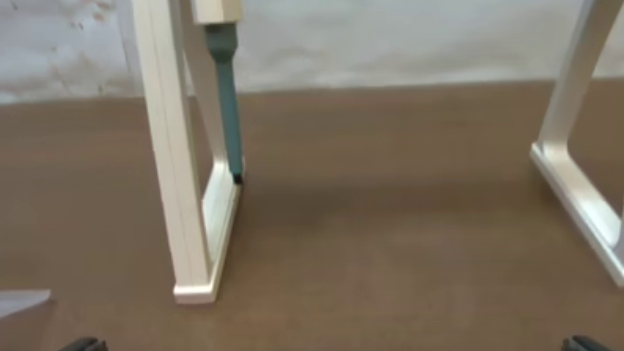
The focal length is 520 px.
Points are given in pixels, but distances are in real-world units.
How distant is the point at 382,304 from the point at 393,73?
1.144ft

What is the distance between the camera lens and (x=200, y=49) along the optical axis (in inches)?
14.63

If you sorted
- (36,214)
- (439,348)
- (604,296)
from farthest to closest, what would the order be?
(36,214) > (604,296) > (439,348)

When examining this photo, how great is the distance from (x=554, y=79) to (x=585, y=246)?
31.0 cm

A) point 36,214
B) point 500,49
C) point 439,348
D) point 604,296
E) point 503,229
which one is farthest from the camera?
point 500,49

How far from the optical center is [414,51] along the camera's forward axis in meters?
0.591

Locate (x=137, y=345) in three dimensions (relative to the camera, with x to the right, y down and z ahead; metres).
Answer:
(-0.104, 0.102, 0.310)

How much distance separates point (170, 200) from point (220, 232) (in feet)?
0.220

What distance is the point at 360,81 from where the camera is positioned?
610 millimetres

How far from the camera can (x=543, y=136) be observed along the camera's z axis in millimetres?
443

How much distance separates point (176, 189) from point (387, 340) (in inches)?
6.10

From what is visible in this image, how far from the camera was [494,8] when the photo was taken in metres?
0.565

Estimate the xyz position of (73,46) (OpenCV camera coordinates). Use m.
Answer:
(-0.271, -0.146, 0.597)

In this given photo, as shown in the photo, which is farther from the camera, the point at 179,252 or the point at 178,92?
the point at 179,252

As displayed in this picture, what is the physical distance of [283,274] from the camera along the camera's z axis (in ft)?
1.160

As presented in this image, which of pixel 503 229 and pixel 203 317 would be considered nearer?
pixel 203 317

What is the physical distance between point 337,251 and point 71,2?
421mm

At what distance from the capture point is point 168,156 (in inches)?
12.10

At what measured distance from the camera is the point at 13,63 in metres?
0.609

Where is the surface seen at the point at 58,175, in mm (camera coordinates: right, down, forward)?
(-234, 0, 485)

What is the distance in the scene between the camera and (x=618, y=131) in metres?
0.492

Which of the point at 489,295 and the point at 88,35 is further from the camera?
the point at 88,35

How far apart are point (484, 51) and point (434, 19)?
2.81 inches
